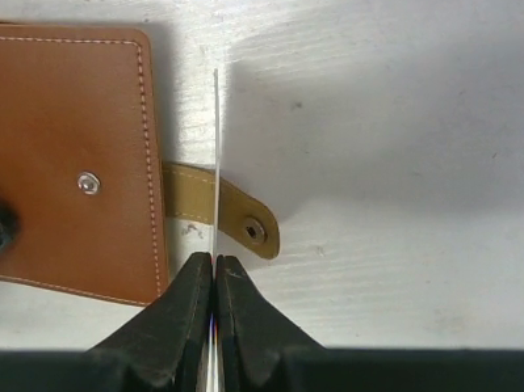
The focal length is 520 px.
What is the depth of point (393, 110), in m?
0.153
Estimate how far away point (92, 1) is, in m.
0.157
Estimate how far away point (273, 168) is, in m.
0.170
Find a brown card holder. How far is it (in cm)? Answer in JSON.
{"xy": [46, 108], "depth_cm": 16.3}
